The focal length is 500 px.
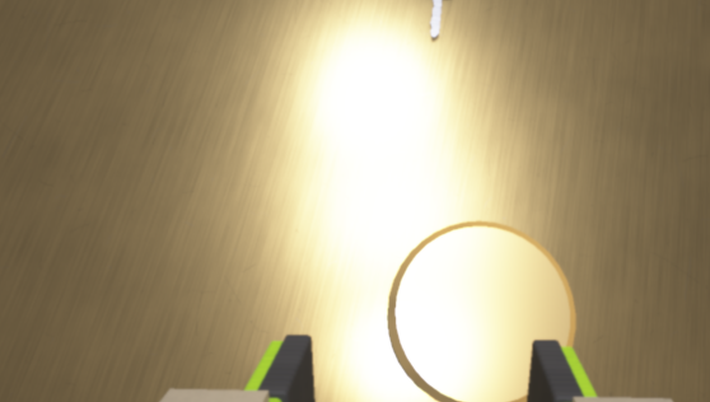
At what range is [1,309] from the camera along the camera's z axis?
25.9 cm

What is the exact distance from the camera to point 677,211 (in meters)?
0.253

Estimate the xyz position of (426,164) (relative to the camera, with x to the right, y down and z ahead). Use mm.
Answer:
(41, -20, 270)

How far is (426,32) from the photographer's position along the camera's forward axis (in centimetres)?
29.6

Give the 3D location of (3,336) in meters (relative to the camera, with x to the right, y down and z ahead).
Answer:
(-0.160, 0.063, 0.255)

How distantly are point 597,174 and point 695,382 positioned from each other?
4.65 inches

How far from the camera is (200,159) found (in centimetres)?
27.8

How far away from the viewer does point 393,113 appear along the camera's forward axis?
11.06 inches

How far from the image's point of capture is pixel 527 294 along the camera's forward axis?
211 mm

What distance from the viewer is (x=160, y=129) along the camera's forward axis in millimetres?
285

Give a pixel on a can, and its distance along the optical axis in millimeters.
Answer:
(476, 314), 210 millimeters

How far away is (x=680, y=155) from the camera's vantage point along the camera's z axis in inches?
10.37
